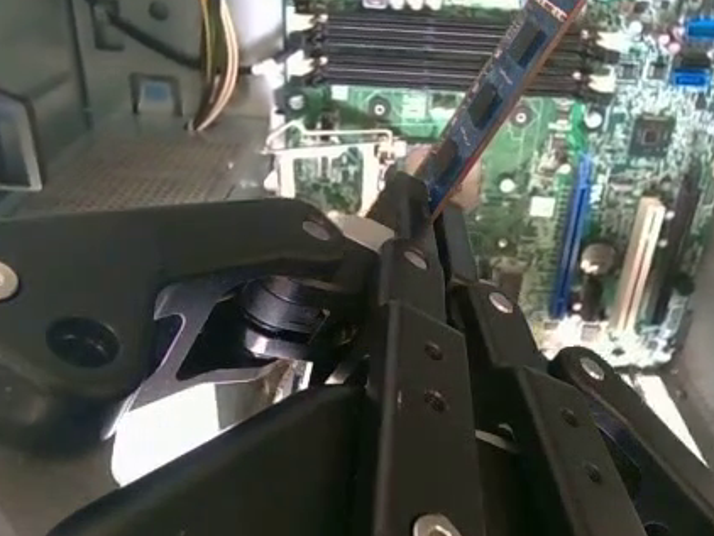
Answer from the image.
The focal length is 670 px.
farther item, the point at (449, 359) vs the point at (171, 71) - the point at (171, 71)
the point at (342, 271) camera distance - 0.112 m
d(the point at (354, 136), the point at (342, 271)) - 0.254 m
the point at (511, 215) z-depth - 0.377 m
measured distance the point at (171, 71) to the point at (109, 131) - 0.045 m
